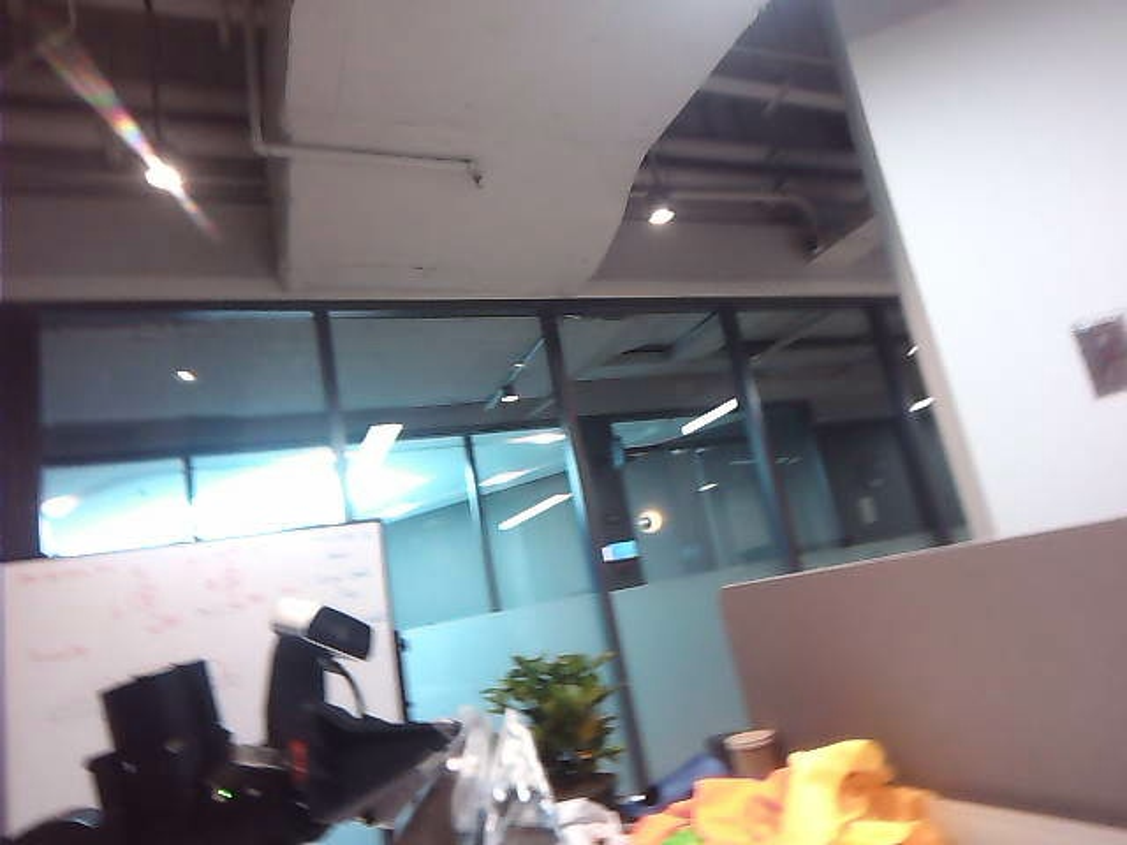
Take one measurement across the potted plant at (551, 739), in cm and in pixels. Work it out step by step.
True size ~ 18.9 cm
Edge pixels: (550, 658), (553, 788)
Size in pixels = sqrt((553 - 550)**2 + (788 - 658)**2) = 130 px
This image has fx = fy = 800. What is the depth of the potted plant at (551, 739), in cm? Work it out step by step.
Distance = focal length * true size / size in pixels = 800 * 18.9 / 130 = 116.3 cm
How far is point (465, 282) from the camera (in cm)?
332.7
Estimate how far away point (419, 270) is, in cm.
315.3
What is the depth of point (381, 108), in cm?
228.8
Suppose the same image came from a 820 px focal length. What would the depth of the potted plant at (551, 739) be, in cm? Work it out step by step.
Distance = focal length * true size / size in pixels = 820 * 18.9 / 130 = 119.2 cm
